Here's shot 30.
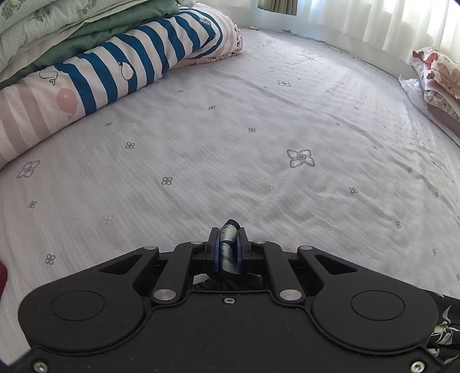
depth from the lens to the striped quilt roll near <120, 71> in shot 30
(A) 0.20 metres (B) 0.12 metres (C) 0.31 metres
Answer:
C
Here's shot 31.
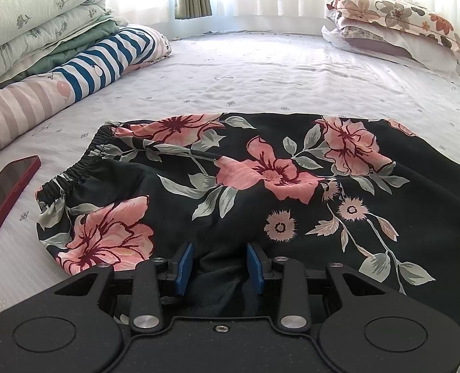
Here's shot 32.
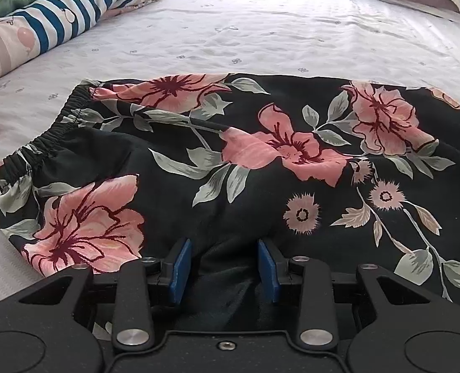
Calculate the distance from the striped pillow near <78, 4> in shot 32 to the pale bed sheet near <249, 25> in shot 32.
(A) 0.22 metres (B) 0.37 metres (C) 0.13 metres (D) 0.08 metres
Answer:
B
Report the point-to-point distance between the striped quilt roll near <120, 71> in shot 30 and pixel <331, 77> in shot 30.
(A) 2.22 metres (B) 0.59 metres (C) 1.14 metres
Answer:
B
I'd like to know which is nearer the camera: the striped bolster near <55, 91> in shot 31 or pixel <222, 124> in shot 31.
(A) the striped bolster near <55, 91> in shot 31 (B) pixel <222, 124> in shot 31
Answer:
B
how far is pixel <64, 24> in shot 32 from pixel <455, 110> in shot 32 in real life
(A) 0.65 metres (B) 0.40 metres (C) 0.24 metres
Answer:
A
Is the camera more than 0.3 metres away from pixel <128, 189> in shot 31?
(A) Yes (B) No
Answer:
B
